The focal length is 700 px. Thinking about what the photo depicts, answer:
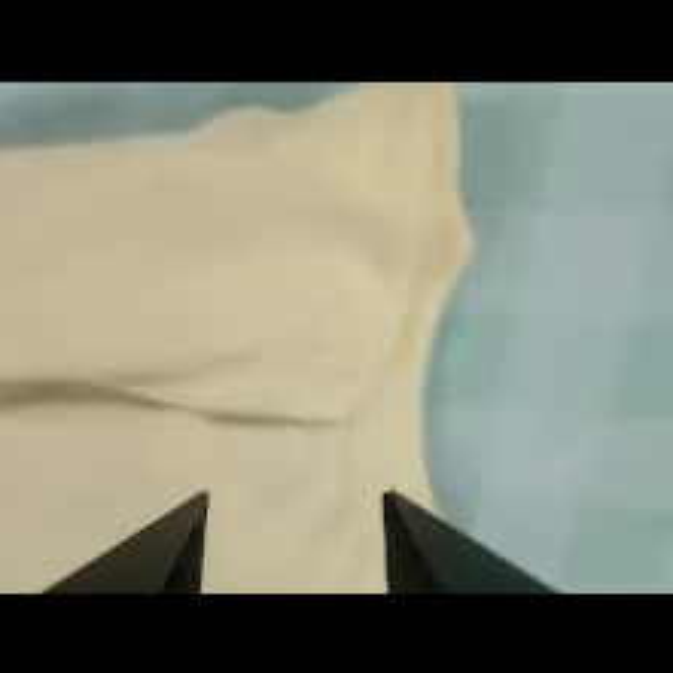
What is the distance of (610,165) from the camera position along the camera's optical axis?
0.253 metres

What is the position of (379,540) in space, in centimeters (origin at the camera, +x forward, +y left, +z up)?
(30.8, -1.9, -9.1)

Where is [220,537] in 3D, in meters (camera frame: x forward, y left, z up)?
(0.315, 0.053, -0.093)

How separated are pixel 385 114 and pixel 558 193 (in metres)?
0.070

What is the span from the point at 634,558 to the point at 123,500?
0.739ft

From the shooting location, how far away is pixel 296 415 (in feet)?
0.975

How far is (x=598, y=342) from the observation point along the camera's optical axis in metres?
0.275

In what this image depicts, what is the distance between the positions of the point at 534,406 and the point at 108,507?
196 mm

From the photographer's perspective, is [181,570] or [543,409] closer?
[181,570]

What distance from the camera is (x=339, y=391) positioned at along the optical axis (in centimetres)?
29.2

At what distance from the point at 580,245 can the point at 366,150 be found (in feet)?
0.282

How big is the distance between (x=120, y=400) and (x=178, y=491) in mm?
50

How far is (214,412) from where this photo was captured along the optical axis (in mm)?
300

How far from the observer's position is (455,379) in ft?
0.933

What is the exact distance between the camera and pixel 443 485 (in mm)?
297

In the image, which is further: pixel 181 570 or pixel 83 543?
pixel 83 543

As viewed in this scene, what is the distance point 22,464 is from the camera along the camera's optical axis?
12.39 inches

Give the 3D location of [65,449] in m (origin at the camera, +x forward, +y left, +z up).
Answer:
(0.311, 0.124, -0.052)

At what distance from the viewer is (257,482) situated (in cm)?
30.7

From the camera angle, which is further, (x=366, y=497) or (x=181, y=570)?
(x=366, y=497)

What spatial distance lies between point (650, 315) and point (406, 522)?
0.152 m
